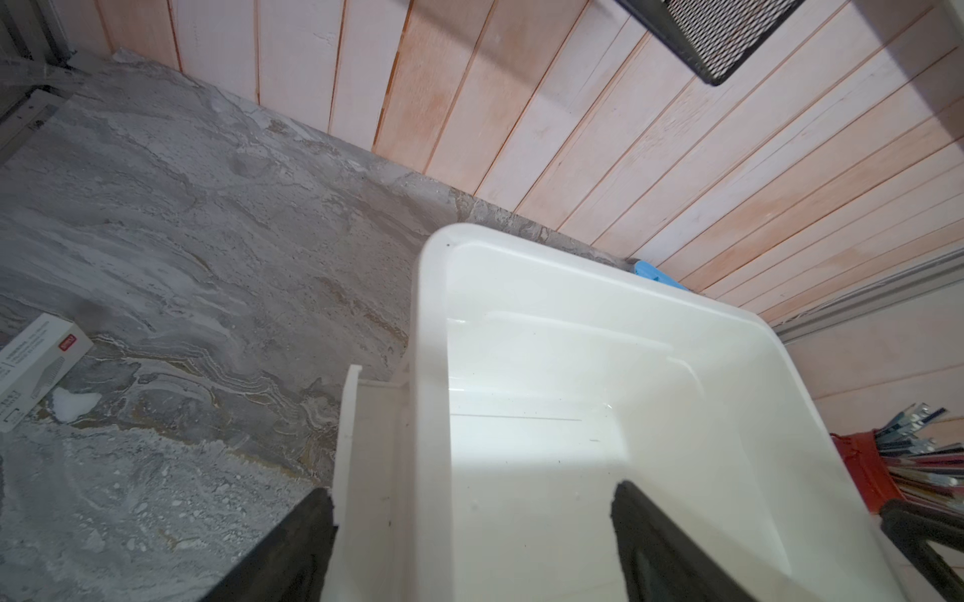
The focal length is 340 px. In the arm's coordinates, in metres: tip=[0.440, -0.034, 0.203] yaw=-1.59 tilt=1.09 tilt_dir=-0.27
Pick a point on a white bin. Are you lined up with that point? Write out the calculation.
White bin: at (577, 379)
Going straight down, the gripper lands at: (444, 510)
Offset right in the image ≈ 0.190 m
Offset up in the image ≈ 0.119 m
Image right, in the arm's axes = (cos(yaw), sin(yaw)) = (cos(-1.59), sin(-1.59)) = (-0.019, -1.000)
Image up, in the arm's axes = (-sin(yaw), cos(yaw)) = (1.000, -0.019)
Move = offset right · image right + offset up · image up = 0.190 · (-0.019, -1.000) + 0.119 · (1.000, -0.019) = (0.115, -0.192) m
Goal = tip + move = (0.440, -0.034) + (0.115, -0.192) = (0.555, -0.226) m
Length of the move = √(0.115² + (-0.192)²) = 0.224 m
Lined up (within 0.02 m)? 0.224 ≥ 0.02, so no
